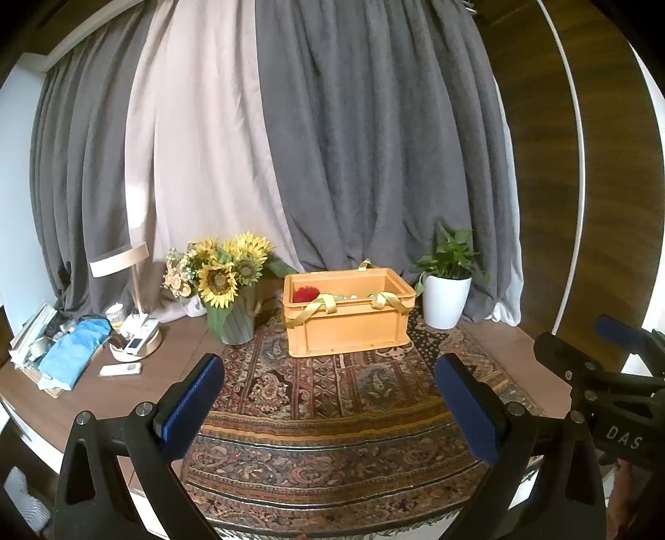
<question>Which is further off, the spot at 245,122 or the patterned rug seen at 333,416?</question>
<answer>the spot at 245,122</answer>
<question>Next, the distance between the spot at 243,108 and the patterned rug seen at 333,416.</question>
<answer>approximately 761 mm</answer>
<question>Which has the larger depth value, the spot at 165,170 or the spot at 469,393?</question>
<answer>the spot at 165,170</answer>
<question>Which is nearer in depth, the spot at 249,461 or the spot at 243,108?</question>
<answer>the spot at 249,461</answer>
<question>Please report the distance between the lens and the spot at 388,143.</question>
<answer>approximately 571 mm</answer>
